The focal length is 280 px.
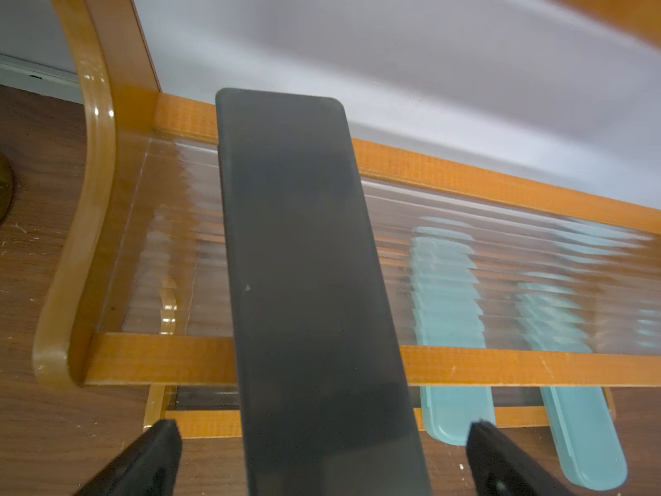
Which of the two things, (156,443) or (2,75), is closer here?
(156,443)

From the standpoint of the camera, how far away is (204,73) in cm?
32.7

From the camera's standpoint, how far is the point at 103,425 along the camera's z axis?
224 mm

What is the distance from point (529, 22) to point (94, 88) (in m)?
0.336

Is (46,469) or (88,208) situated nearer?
(88,208)

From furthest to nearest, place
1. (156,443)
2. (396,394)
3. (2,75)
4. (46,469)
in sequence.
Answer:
(2,75) → (46,469) → (396,394) → (156,443)

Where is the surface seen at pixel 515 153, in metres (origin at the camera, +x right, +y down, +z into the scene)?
(0.254, -0.119, 0.390)

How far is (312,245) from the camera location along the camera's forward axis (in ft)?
0.400

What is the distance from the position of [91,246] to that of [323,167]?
3.98 inches

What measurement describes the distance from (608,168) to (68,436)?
0.680 metres

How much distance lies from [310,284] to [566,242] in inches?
8.08

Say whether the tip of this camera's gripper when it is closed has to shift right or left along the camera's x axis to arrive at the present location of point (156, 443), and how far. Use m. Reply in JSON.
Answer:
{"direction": "left", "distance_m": 0.050}

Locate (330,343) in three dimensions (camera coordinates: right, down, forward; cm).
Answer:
(0.0, 3.6, 10.9)

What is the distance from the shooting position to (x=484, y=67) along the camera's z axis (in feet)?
0.974

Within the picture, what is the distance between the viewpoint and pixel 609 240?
0.216 meters

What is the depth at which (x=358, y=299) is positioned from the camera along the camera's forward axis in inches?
4.65

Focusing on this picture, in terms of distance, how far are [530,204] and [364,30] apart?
212 millimetres

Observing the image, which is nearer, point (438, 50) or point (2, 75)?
point (438, 50)

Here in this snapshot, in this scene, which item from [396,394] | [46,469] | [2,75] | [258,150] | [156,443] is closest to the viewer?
[156,443]

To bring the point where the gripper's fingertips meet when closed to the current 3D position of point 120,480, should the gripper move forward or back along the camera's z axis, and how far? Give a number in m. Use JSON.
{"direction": "back", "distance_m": 0.028}

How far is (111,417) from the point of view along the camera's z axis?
227 millimetres

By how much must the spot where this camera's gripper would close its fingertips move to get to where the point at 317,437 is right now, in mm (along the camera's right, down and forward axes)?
(-6, 7, 5)

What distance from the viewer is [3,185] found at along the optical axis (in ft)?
0.867

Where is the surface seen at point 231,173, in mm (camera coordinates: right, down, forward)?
(-43, -30, 124)

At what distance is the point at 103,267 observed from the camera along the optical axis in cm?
11.6

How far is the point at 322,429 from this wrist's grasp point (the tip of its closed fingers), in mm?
8
